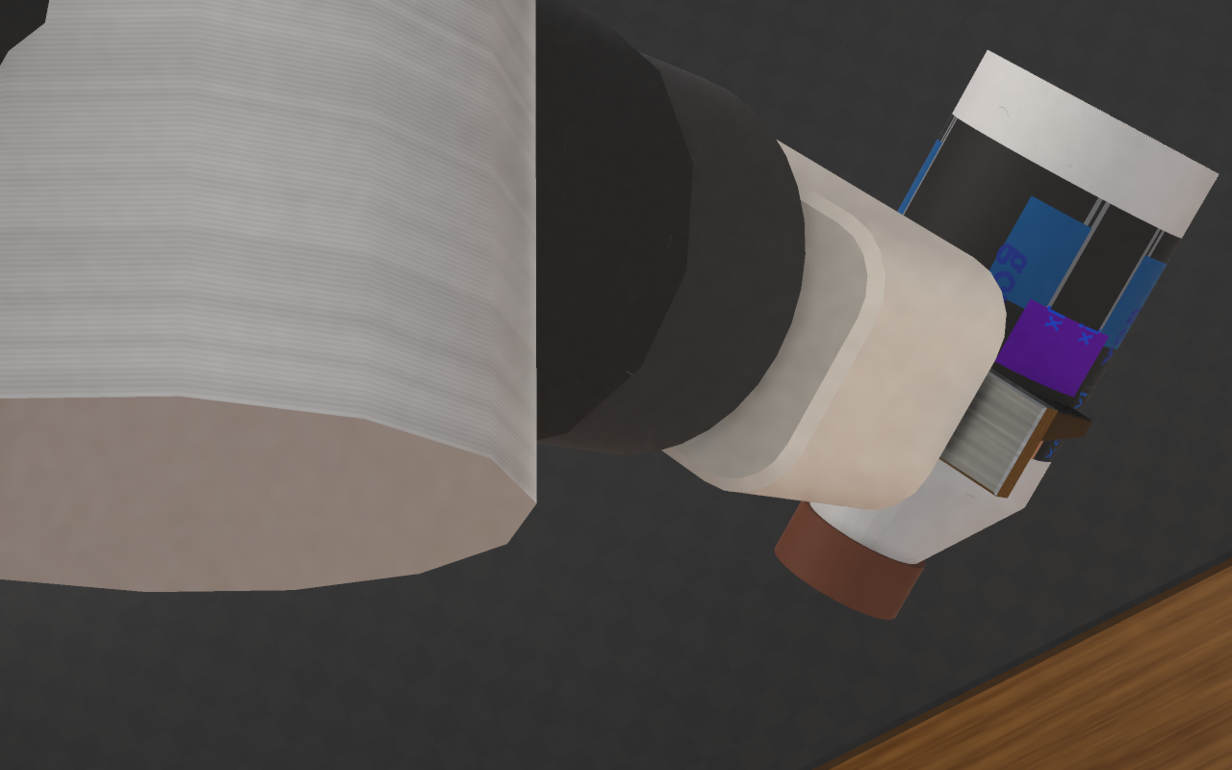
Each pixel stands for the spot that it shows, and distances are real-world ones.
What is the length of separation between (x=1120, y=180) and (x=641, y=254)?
0.550 feet

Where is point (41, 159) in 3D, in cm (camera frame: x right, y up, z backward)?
(-6.2, 2.4, -25.6)

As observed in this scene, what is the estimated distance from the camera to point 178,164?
25.6 centimetres

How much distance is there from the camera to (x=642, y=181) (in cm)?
33.4

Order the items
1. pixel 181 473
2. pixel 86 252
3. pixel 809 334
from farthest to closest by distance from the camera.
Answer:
1. pixel 809 334
2. pixel 181 473
3. pixel 86 252

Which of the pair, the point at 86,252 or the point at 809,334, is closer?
the point at 86,252

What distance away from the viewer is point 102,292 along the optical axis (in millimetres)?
252

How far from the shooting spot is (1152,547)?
2.564 ft

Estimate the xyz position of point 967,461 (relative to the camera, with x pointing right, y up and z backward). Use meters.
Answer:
(0.062, -0.013, -0.418)

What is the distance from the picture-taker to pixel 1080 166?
18.47 inches

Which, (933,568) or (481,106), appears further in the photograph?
(933,568)

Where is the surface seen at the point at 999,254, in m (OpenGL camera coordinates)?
(0.077, 0.026, -0.474)

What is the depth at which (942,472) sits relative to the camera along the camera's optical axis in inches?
19.00

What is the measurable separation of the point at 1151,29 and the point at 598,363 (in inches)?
21.65

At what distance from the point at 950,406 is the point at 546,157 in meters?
0.123

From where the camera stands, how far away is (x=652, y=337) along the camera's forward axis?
34.5cm

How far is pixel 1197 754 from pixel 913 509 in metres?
1.255

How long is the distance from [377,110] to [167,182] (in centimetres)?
2.7

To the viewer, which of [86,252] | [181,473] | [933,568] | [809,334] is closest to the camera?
[86,252]

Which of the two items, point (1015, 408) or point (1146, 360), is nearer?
point (1015, 408)

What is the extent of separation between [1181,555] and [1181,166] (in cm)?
33.2

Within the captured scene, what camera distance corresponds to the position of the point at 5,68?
260mm

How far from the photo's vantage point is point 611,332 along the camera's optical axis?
33.7 cm
